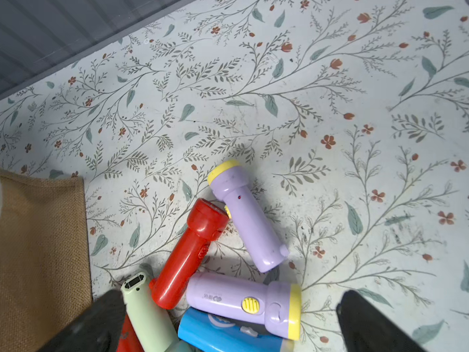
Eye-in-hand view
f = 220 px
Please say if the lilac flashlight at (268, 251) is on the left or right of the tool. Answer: right
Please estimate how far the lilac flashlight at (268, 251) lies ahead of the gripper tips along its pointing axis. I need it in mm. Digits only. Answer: 114
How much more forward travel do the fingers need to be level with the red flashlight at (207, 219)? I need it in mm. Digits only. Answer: 143
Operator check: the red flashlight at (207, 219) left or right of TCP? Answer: left
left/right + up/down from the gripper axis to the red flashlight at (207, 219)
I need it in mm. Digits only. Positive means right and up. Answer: (-32, -65)
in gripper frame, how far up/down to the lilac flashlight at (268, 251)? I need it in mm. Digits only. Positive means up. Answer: -82
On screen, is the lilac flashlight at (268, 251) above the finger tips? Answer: yes
